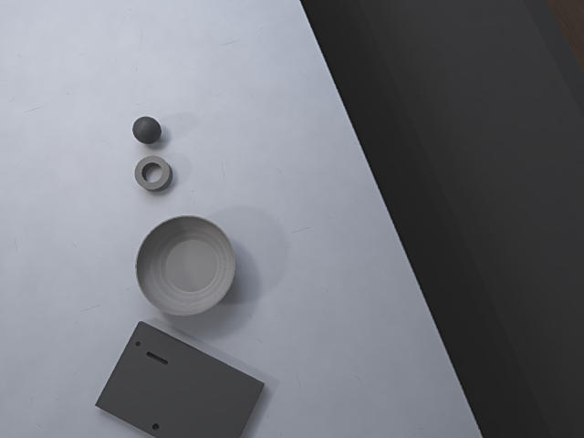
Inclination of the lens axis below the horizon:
81°
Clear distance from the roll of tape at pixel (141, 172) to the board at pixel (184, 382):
19.9 cm
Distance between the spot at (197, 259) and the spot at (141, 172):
16.2 cm
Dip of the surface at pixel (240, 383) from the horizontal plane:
0°
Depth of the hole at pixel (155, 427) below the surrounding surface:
0.8 cm
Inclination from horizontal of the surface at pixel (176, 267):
0°
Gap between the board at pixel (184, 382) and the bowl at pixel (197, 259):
4.1 cm
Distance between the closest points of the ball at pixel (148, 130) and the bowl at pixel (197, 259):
13.2 cm
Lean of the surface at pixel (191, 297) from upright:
58°
